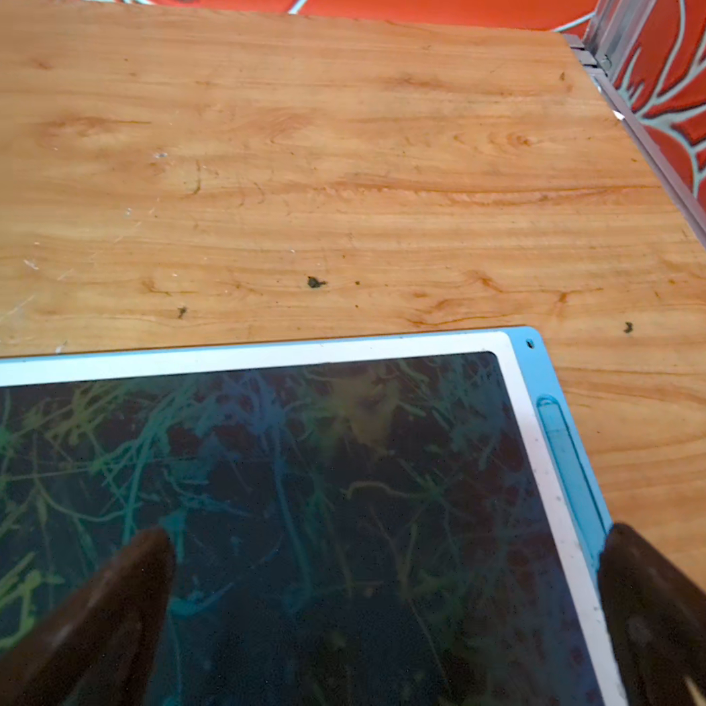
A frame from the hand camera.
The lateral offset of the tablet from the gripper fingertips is 0.01 m to the left.
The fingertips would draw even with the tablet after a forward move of 0.05 m.
